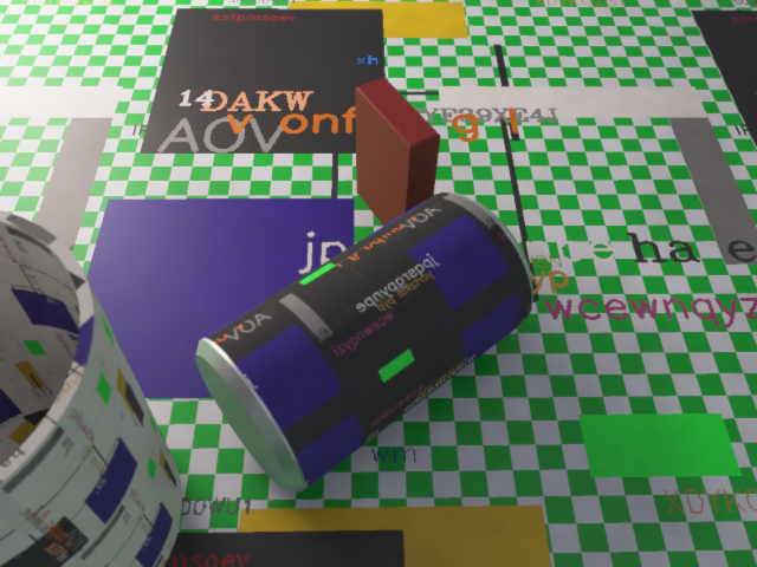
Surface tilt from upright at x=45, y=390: 2 degrees
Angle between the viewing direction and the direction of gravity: 36 degrees
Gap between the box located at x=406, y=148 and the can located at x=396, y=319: 0.009 m
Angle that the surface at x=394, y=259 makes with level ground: 6 degrees
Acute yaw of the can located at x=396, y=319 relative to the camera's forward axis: 49 degrees
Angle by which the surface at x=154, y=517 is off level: 88 degrees
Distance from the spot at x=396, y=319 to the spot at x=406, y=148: 0.084 m
